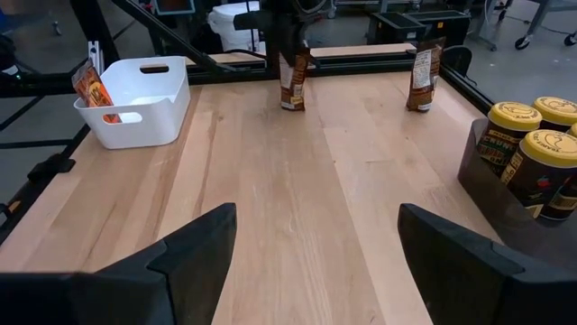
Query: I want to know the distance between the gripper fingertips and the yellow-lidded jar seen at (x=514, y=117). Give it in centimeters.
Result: 31.9
